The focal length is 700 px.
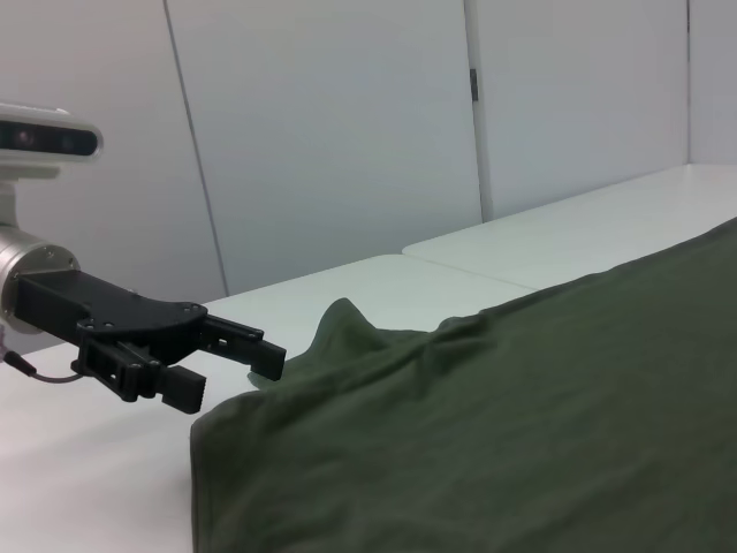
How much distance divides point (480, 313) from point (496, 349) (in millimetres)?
61

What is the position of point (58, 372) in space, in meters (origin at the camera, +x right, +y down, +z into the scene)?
(-0.299, 0.089, 0.662)

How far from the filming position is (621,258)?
2.500ft

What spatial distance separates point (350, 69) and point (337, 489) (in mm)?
610

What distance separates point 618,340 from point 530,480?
20.6cm

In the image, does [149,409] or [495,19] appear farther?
[495,19]

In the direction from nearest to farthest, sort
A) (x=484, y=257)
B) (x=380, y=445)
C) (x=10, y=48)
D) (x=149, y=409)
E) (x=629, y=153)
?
(x=380, y=445)
(x=149, y=409)
(x=10, y=48)
(x=484, y=257)
(x=629, y=153)

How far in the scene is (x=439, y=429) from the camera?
45.7cm

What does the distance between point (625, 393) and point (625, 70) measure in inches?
30.36

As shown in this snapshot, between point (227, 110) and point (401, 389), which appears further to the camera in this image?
point (227, 110)

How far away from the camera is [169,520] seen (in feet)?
1.33

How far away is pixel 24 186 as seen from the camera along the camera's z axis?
734mm

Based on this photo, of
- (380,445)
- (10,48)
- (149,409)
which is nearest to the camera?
(380,445)

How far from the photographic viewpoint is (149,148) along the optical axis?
784mm

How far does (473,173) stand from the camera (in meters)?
1.00

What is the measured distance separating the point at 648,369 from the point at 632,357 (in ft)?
0.08

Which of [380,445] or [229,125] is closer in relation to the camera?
[380,445]

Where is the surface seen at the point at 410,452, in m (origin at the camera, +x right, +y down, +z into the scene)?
(0.021, 0.108, 0.433)

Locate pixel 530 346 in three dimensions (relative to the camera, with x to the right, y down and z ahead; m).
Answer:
(0.124, 0.055, 0.562)

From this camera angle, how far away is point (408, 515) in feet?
1.22

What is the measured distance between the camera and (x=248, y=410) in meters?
0.49

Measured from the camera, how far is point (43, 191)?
2.438 ft

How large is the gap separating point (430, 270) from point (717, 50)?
0.64m
